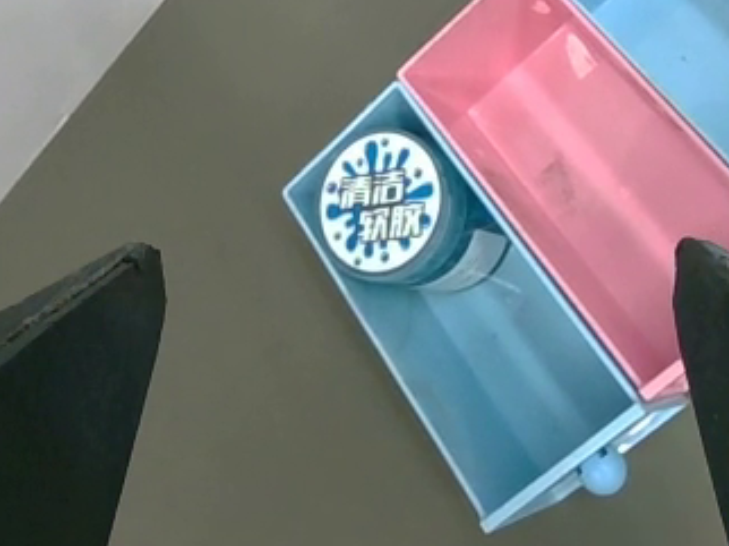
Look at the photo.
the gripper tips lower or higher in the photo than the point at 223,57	lower
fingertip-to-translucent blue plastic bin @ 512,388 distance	26.8 cm
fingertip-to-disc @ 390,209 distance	21.6 cm
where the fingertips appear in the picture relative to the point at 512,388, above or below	above
